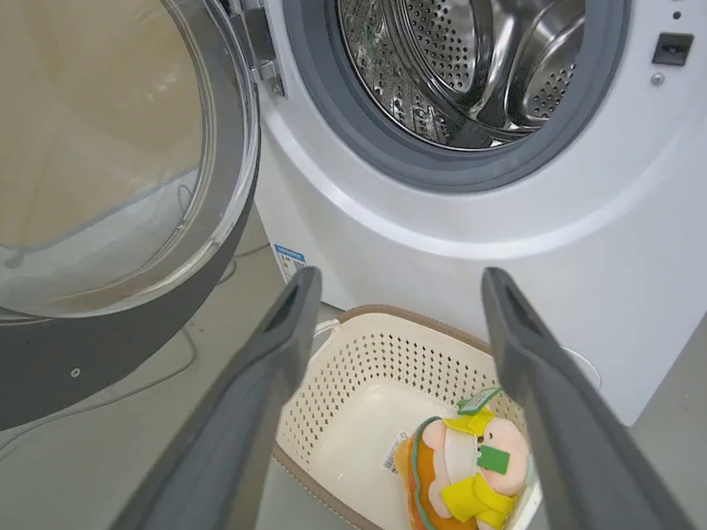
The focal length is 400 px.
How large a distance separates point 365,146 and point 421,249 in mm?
145

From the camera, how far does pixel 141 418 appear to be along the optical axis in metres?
0.669

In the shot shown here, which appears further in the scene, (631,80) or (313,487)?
(313,487)

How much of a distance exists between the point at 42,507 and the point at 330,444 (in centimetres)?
40.3

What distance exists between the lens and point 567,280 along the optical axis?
40.9cm

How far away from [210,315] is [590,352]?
0.671 metres

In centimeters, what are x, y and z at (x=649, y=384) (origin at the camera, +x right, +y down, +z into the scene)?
(34.3, 14.0, 43.5)

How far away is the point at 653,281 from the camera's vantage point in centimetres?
35.5

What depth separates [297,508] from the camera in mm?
528

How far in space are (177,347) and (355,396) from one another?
36.4 cm

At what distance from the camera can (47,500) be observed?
1.925 feet

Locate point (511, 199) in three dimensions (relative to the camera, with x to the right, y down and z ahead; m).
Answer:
(0.166, -0.069, 0.411)

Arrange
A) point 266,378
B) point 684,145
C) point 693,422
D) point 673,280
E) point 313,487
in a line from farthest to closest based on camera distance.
point 693,422
point 313,487
point 673,280
point 684,145
point 266,378

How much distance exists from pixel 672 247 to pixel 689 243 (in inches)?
0.53

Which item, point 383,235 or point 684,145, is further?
point 383,235

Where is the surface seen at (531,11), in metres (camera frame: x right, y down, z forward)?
(0.281, -0.404, 0.600)

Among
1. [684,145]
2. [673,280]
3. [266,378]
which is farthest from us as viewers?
[673,280]

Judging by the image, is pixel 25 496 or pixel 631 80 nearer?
pixel 631 80

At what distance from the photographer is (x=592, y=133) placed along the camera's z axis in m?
0.327

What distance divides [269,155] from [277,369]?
0.529 m

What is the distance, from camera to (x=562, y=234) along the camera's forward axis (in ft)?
1.285

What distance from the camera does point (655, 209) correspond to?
0.315 meters

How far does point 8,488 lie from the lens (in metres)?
0.608
